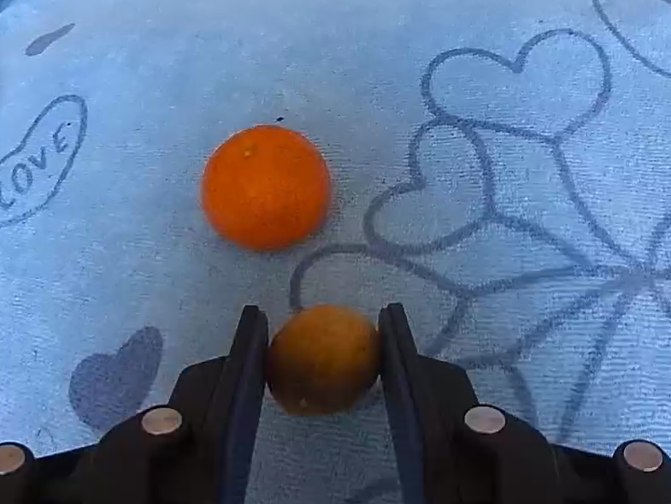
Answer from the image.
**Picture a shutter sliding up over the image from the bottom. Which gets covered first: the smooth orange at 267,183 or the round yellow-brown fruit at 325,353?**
The round yellow-brown fruit.

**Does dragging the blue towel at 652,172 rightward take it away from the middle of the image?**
Yes.

